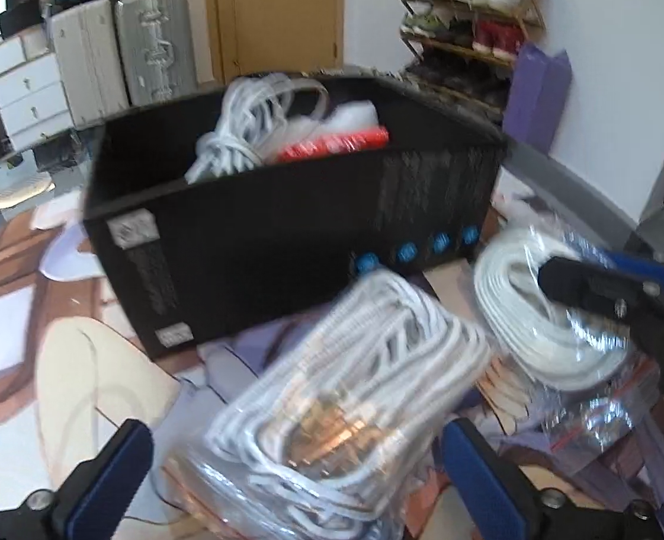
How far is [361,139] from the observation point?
0.544 feet

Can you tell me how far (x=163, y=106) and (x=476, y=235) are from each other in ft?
0.611

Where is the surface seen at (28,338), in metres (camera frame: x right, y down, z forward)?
(-0.157, 0.030, 0.138)

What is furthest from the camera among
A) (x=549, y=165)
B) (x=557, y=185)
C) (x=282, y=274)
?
(x=549, y=165)

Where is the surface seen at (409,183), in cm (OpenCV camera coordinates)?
(3.1, -3.5, 14.1)

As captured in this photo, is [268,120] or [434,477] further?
[268,120]

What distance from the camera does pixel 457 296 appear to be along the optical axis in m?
0.177

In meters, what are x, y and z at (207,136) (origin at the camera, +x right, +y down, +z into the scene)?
(-0.072, -0.083, 0.200)

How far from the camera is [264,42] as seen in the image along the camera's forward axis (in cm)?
206.0

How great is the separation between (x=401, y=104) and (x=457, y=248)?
3.76 inches

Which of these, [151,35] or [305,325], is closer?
[305,325]

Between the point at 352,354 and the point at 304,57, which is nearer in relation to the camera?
the point at 352,354

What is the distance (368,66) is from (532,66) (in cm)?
143.7

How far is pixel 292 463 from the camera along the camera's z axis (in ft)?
0.310

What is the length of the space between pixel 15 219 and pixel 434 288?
33.3 centimetres

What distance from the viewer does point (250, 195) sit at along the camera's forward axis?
0.368ft

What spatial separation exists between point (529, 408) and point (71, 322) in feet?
0.721

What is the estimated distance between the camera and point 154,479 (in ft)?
0.327

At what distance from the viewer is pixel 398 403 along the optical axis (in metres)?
0.105

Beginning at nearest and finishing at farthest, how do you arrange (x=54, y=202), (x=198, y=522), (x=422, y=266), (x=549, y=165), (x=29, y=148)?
(x=198, y=522) < (x=422, y=266) < (x=54, y=202) < (x=549, y=165) < (x=29, y=148)

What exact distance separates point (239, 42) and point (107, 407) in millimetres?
2461

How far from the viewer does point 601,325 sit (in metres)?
0.116

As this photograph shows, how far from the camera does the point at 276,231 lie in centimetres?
12.6
